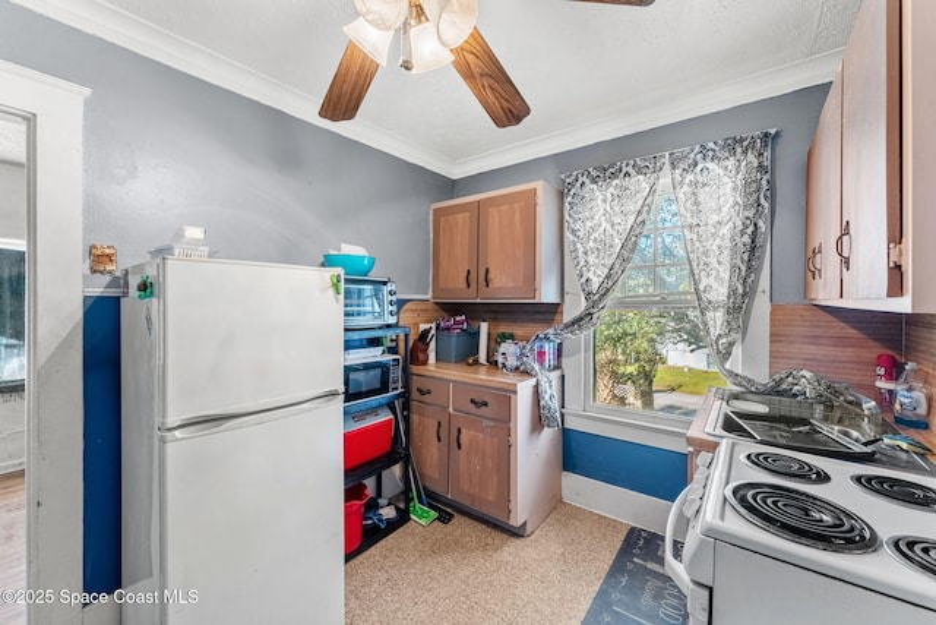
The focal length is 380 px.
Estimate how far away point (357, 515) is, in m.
2.094
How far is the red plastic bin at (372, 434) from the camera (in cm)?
222.3
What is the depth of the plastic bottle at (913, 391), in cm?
149.0
